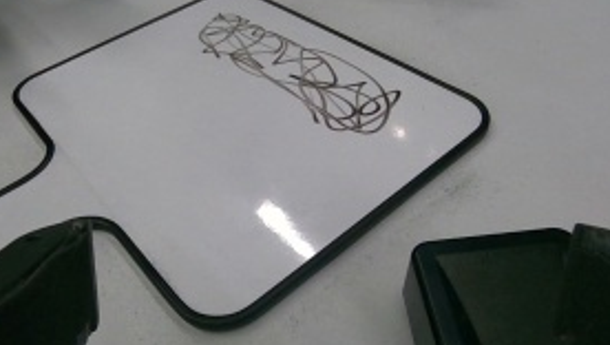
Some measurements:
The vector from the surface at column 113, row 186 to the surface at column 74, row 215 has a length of 0.8 in.
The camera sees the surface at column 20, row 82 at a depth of 10.7 in.
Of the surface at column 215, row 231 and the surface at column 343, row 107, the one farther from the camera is the surface at column 343, row 107.
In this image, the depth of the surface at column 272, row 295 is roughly 6.3 in.
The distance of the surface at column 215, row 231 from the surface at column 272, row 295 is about 1.5 in.
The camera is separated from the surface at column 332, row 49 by 10.5 in.
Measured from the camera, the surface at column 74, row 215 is 7.6 in away.
